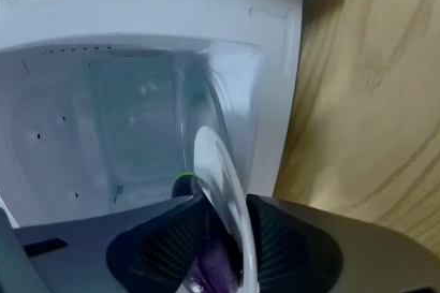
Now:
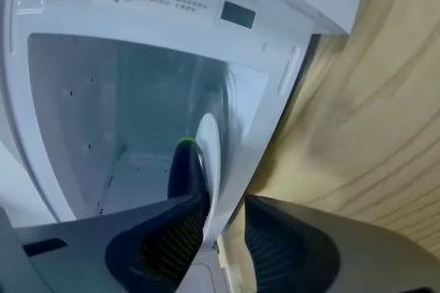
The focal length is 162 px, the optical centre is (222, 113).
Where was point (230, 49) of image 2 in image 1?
[207, 22]
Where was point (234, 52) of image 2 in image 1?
[213, 24]
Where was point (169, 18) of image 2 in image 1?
out of view
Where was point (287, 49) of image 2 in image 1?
[279, 13]
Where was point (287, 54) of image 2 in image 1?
[281, 19]
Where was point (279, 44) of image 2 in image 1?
[268, 6]
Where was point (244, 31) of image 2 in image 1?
out of view
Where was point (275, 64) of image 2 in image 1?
[270, 35]
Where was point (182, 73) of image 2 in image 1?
[165, 92]
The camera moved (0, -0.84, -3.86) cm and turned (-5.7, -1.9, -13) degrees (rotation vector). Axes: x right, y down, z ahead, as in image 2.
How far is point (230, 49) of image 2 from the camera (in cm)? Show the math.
In image 1: (207, 22)
Lens distortion: too large to triangulate
Estimated depth ≈ 10.6 cm
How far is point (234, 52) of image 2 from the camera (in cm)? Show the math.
In image 1: (213, 24)
Lens distortion: too large to triangulate
Estimated depth ≈ 10.8 cm
